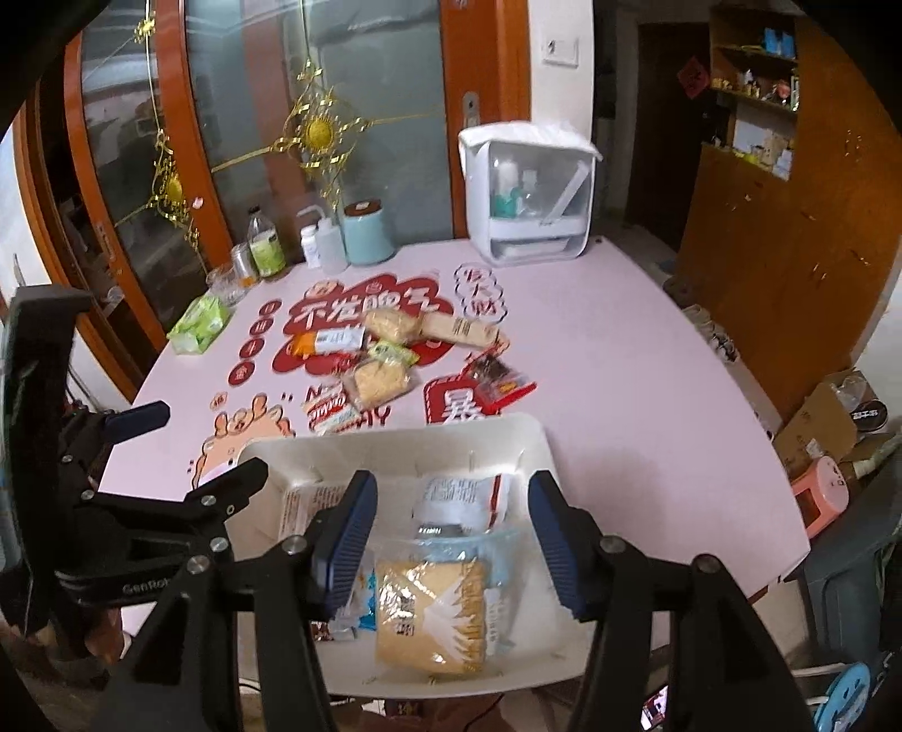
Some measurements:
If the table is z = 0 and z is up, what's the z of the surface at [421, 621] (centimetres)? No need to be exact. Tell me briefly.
Its height is 5 cm.
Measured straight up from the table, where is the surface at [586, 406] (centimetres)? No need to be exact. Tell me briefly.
Its height is 0 cm.
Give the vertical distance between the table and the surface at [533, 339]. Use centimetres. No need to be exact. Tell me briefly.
Its height is 0 cm.
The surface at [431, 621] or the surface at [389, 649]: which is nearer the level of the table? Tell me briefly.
The surface at [389, 649] is lower.
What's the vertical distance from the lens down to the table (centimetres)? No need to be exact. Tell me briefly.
The camera is at 34 cm.
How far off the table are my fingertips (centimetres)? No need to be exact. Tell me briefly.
The tips are 22 cm up.
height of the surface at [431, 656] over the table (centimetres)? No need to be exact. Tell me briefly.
Its height is 4 cm.
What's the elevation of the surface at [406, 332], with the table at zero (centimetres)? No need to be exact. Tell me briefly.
Its height is 3 cm.
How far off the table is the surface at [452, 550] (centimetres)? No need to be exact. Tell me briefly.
Its height is 5 cm.
